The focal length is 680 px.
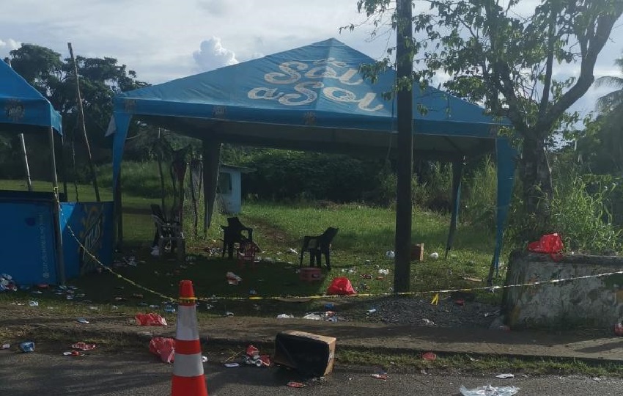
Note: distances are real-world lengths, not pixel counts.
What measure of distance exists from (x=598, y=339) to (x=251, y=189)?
1146 inches

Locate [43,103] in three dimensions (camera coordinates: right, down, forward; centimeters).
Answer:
(-358, -126, 914)

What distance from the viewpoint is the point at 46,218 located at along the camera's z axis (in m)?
9.38

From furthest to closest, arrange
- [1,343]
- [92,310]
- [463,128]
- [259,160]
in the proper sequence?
[259,160] → [463,128] → [92,310] → [1,343]

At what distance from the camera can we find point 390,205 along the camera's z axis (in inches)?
1265

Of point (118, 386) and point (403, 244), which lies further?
point (403, 244)

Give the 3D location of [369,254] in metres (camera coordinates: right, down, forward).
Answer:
(1.32, 1.27, 15.45)

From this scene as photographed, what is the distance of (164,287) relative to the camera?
1009 centimetres

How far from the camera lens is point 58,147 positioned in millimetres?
14578

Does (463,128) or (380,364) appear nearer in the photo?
(380,364)

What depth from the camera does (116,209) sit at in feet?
41.9

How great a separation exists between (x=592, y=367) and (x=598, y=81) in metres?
39.3

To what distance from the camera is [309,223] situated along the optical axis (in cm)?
2200

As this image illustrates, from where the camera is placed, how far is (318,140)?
53.1ft

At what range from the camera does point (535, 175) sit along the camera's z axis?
351 inches

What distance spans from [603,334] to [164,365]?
4.72m

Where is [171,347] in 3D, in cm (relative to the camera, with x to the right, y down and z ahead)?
(-129, 138, 631)

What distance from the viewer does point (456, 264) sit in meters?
14.1

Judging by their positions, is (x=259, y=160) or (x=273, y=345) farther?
(x=259, y=160)

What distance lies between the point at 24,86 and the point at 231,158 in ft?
96.4

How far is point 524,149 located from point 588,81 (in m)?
1.15

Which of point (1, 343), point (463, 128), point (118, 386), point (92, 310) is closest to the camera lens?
point (118, 386)

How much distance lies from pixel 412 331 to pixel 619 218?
9556 millimetres
